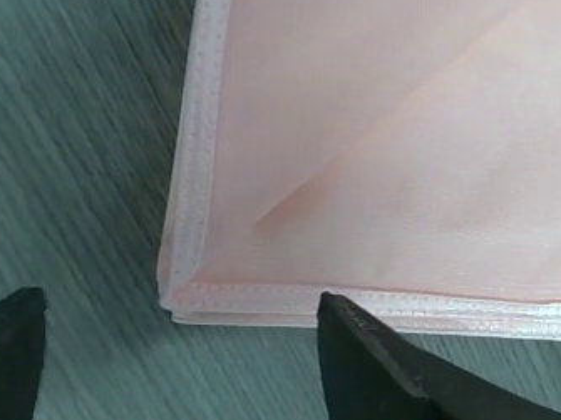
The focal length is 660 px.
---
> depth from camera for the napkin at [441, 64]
about 17.1 cm
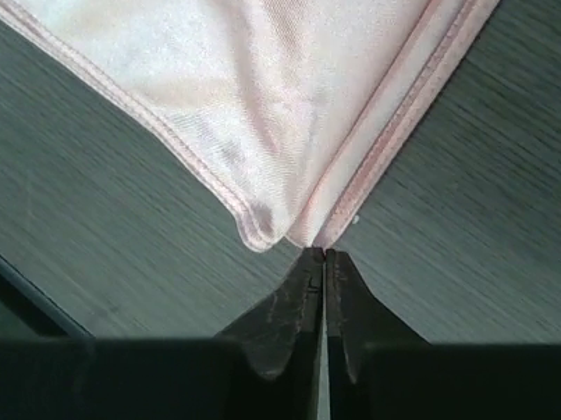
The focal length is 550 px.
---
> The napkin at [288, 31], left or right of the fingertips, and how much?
left 1.0 cm
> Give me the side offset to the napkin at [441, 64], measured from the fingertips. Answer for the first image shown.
right 6.8 cm
